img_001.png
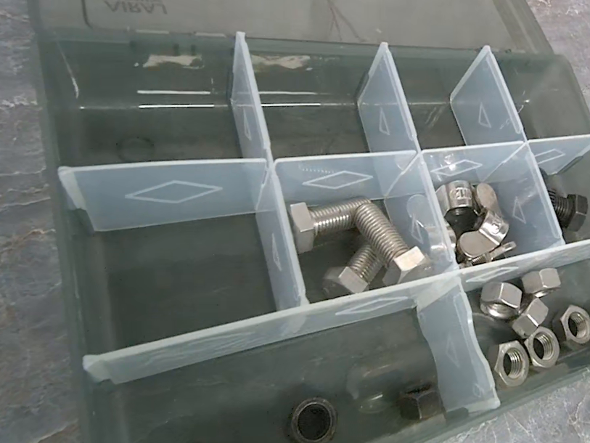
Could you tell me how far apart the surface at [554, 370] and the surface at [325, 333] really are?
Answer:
approximately 13.4 centimetres
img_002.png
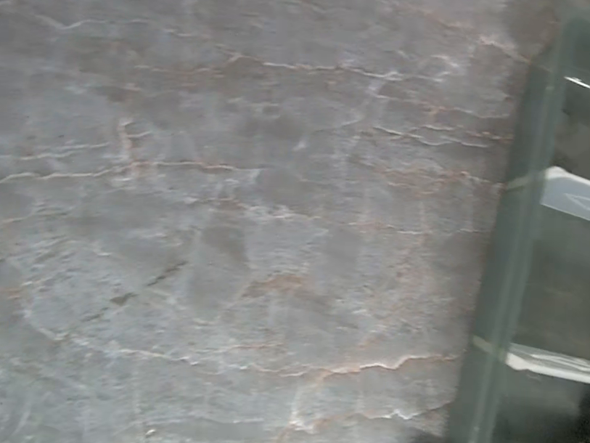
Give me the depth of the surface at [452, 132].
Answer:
approximately 21.4 centimetres
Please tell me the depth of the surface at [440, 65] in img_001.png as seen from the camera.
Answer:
approximately 29.2 centimetres
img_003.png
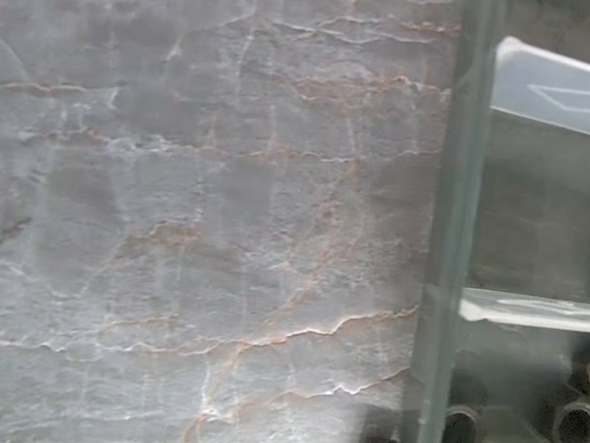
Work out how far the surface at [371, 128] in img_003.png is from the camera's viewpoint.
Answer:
approximately 17.4 centimetres
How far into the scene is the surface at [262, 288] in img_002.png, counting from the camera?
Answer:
approximately 21.4 centimetres
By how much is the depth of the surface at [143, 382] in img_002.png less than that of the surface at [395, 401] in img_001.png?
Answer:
3.6 centimetres
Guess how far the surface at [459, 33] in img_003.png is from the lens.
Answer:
approximately 17.3 centimetres
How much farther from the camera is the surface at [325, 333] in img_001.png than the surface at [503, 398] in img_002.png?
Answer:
5.4 centimetres
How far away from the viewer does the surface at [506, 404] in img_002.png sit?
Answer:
approximately 20.6 centimetres
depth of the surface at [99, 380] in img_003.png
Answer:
approximately 17.7 centimetres
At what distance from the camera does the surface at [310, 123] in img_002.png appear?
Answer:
approximately 21.6 centimetres
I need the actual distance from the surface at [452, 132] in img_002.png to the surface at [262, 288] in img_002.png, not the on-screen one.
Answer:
approximately 10.4 centimetres
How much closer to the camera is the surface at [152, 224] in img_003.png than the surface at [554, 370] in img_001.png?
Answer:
7.6 centimetres
